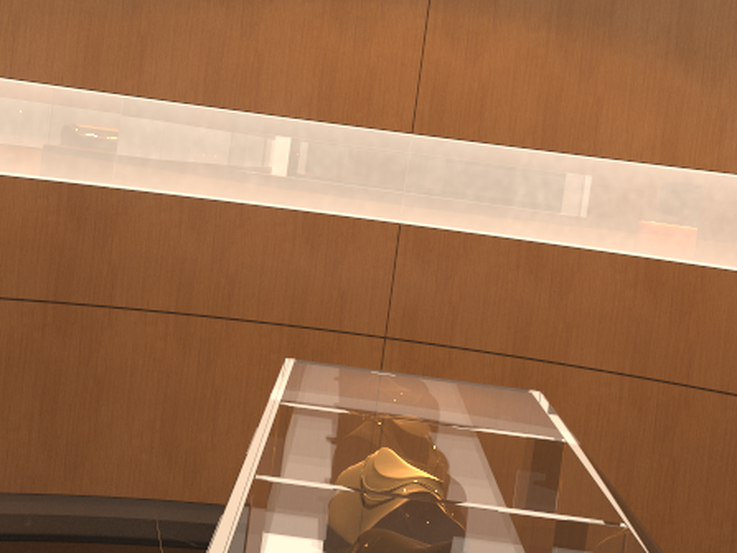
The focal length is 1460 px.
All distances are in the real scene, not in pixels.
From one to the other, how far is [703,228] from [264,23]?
6.88 feet

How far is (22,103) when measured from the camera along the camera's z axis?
6.09 metres

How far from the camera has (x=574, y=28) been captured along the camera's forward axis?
6384 millimetres

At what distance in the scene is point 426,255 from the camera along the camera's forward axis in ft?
21.4

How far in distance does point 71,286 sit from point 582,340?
223 centimetres

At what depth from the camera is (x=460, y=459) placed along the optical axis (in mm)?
2486

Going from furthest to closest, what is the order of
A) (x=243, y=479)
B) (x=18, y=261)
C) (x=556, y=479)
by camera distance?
1. (x=18, y=261)
2. (x=556, y=479)
3. (x=243, y=479)

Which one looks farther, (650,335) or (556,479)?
(650,335)

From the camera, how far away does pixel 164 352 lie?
6.45 meters

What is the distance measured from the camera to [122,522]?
646 cm

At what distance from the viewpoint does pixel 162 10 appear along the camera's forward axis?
6.27 m

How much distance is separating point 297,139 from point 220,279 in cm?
71

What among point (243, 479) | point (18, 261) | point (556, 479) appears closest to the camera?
point (243, 479)

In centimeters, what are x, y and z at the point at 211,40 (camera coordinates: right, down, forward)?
(-69, -103, 635)

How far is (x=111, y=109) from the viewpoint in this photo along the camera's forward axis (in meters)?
6.25

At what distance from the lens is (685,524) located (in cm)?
630

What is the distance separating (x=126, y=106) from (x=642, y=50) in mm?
2248

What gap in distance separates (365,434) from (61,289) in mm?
3904

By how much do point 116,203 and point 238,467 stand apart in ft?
4.27

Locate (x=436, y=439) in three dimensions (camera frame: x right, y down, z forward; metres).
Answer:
(0.12, 0.29, 2.64)

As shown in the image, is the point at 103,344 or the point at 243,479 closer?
the point at 243,479

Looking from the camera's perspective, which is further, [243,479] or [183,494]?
[183,494]

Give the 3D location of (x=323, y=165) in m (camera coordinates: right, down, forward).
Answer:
(-0.20, -0.49, 6.50)
